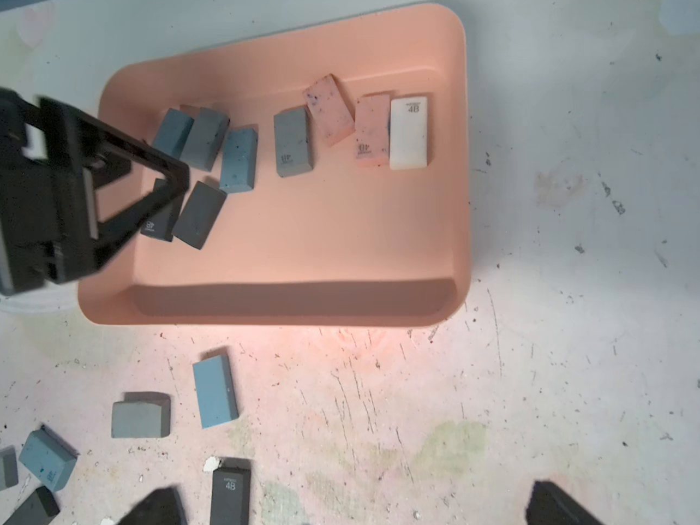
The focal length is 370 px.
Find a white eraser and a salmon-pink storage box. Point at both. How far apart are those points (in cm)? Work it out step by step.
White eraser: pixel (410, 107), depth ≈ 25.6 cm
Salmon-pink storage box: pixel (341, 245), depth ≈ 26.5 cm
Offset across the image ≈ 10.1 cm
Depth offset = 26.5 − 25.6 = 0.9 cm
Distance = √(offset across the image² + depth offset²) = √(10.1² + 0.9²) = 10.1 cm
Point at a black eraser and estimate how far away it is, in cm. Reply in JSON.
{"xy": [232, 479], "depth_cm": 25.1}
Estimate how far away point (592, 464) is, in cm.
20.8
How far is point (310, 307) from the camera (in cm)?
26.4
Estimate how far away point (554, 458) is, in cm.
21.4
